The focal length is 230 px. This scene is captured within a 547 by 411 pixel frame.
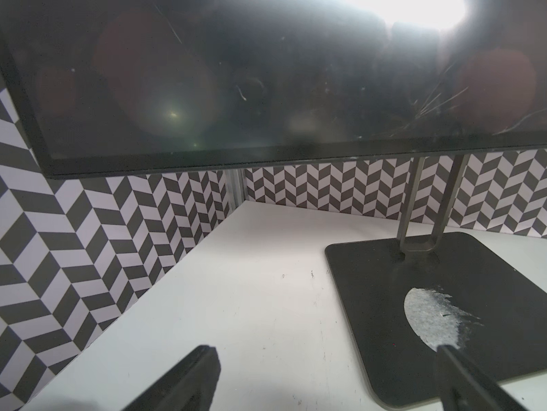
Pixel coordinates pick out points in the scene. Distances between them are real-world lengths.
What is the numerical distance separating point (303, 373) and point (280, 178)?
0.339 m

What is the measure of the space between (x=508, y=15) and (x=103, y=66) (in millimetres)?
190

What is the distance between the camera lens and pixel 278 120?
12.0 centimetres

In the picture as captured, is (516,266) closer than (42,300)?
No

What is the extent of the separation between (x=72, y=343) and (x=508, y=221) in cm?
68.0

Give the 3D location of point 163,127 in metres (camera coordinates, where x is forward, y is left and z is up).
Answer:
(0.128, 0.054, 0.036)

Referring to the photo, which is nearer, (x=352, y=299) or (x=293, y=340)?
(x=293, y=340)

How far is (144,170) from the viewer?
0.450 feet

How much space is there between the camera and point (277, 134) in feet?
0.399

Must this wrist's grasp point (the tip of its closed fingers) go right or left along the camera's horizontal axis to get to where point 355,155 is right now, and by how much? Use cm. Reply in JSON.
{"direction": "right", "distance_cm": 3.1}

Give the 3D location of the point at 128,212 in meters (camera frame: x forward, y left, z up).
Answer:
(0.320, 0.178, -0.009)

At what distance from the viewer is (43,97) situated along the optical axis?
12.9 centimetres

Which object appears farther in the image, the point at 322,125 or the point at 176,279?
the point at 176,279

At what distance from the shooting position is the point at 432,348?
7.72 inches

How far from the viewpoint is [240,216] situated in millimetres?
468

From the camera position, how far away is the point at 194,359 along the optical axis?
8.2 cm

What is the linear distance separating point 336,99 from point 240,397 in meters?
0.223

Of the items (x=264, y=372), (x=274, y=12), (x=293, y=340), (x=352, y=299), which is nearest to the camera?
(x=274, y=12)

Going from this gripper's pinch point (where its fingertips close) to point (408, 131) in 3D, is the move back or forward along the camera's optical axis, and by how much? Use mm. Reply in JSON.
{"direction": "forward", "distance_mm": 22}

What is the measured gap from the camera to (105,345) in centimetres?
25.7

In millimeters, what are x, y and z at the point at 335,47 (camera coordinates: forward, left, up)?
(108, -30, 69)

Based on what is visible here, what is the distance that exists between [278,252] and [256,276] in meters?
0.057

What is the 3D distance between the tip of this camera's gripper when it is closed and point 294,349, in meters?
0.151

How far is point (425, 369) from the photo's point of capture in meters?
0.182

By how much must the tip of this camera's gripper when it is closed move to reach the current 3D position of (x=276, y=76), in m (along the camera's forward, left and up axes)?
(0.023, 0.012, 0.113)

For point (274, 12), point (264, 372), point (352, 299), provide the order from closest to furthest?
point (274, 12) < point (264, 372) < point (352, 299)

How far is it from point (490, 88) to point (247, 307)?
27.4cm
